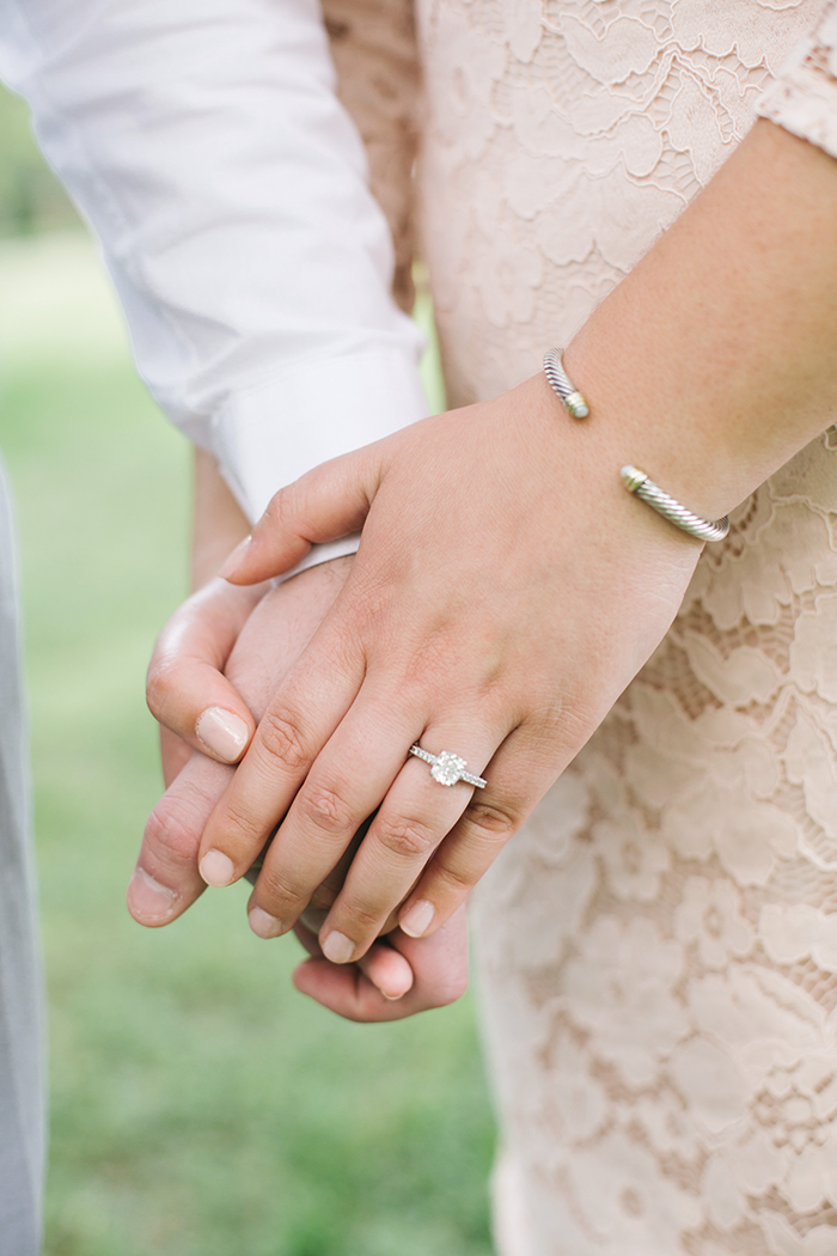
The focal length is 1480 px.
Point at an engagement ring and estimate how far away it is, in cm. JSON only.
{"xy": [447, 768], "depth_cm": 34.8}
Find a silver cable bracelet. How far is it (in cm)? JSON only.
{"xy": [634, 473], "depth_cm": 32.7}
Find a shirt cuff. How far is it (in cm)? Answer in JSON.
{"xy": [310, 419], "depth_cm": 42.4}
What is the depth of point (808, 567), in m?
0.369
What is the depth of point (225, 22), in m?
0.432
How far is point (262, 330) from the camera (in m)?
0.426
